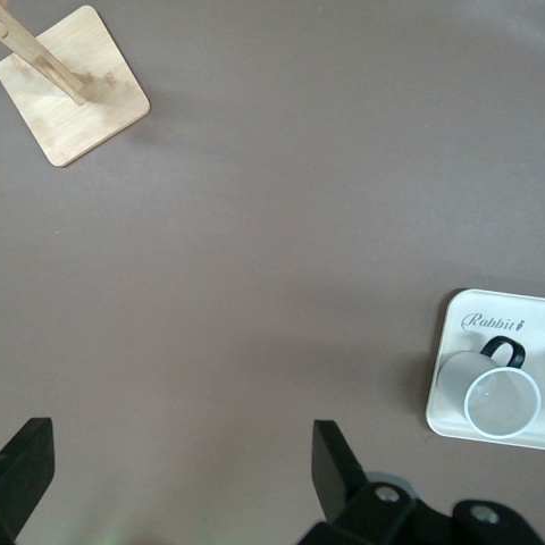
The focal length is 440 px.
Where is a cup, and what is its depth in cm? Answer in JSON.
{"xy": [497, 397], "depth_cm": 60.3}
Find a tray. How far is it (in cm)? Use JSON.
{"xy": [480, 315], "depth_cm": 62.3}
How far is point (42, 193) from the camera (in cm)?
62.6
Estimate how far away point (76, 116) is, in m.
0.602
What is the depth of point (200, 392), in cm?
65.4
